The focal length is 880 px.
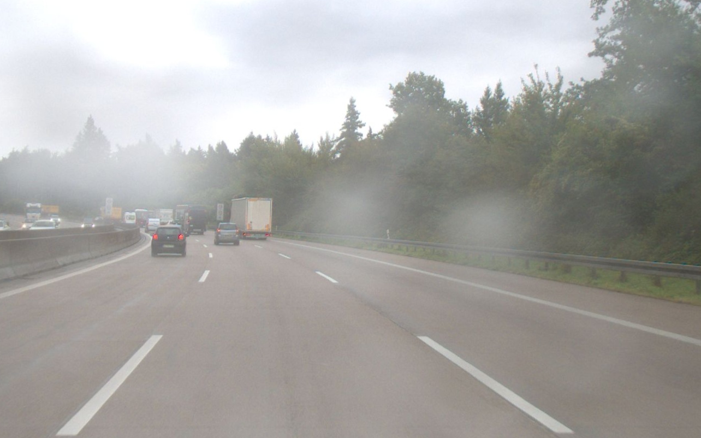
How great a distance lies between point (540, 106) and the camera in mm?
52279

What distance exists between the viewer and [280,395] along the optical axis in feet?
26.2

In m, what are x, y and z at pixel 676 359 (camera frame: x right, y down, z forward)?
(3.88, 1.59, 10.74)

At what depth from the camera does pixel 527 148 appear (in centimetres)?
5145

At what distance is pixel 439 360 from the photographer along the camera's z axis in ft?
33.8

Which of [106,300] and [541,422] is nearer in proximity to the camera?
[541,422]

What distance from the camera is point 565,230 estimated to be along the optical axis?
40.4m

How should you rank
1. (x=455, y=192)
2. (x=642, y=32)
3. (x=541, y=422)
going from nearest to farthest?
1. (x=541, y=422)
2. (x=642, y=32)
3. (x=455, y=192)

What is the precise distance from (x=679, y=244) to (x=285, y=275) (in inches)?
496

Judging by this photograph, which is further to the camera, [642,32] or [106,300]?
[642,32]

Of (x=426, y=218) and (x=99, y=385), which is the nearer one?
(x=99, y=385)

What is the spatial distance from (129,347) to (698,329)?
884cm

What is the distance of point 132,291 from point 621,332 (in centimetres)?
1140

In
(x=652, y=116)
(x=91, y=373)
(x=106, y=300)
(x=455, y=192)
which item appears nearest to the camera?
(x=91, y=373)

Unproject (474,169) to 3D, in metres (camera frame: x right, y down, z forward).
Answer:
(9.02, -3.48, 65.28)

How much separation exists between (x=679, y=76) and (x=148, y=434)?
2570 cm

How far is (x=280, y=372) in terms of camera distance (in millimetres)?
9275

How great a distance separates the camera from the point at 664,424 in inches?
282

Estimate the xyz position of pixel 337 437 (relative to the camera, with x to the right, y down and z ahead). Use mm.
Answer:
(-94, 1522, 6447)

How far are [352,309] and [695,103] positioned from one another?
15517 mm

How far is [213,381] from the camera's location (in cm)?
871

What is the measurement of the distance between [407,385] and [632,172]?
2753 cm

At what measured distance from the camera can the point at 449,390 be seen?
8.46 m
